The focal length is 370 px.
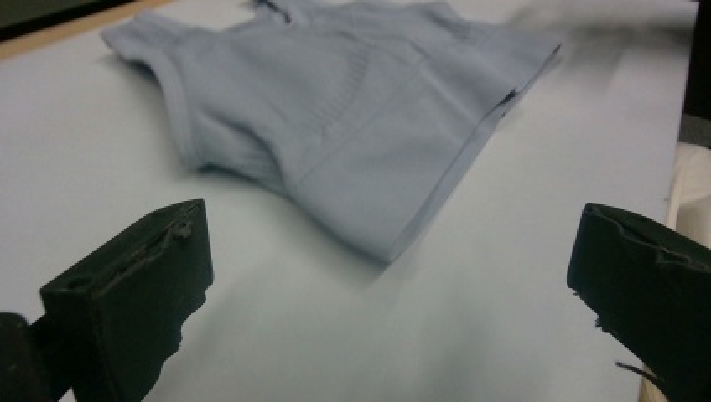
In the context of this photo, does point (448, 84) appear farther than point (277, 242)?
Yes

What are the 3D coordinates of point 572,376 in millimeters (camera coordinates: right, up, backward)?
(88, -71, -147)

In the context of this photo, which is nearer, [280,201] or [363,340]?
[363,340]

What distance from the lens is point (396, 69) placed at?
0.797 ft

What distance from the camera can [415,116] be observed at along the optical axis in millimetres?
230

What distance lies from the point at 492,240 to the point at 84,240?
21.5 cm

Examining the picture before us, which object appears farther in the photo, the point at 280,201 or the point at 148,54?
the point at 148,54

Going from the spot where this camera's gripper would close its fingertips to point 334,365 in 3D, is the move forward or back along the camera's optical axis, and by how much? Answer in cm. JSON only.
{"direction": "forward", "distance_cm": 3.5}

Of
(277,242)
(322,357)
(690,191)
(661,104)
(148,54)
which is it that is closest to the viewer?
(322,357)

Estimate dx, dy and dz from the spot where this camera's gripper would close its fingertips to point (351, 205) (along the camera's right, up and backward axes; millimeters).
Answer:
(-12, 6, -66)

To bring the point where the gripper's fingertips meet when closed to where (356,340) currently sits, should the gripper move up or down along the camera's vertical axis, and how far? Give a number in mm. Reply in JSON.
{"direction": "down", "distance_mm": 52}

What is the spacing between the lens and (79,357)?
0.187 feet

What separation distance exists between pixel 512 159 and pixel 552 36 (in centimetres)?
21.5

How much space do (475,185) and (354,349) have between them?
0.402 feet

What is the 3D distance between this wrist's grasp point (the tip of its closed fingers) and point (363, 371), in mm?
71

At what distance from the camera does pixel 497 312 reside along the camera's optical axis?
0.542 ft

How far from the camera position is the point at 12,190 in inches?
8.42

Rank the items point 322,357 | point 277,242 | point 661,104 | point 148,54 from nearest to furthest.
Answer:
1. point 322,357
2. point 277,242
3. point 148,54
4. point 661,104

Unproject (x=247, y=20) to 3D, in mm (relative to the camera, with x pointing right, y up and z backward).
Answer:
(-114, 191, -382)

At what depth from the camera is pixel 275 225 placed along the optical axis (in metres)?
0.198

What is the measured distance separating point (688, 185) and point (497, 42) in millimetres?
187

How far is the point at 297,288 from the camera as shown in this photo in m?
0.172

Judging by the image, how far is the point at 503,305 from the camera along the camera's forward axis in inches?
6.59

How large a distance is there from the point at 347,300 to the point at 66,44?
1.250 feet

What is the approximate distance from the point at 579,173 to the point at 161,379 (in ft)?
0.824

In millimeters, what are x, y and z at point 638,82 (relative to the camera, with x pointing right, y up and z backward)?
(239, 101, -306)

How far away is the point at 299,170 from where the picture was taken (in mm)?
187
